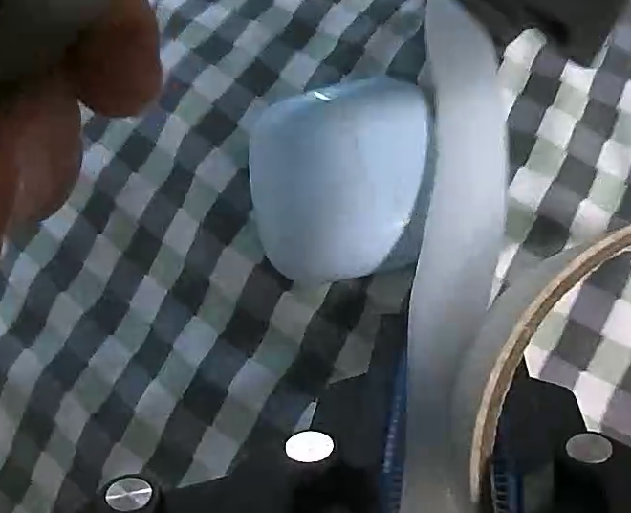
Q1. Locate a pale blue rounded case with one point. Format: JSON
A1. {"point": [341, 189]}

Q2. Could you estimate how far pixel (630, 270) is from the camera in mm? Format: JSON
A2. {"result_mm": 139}

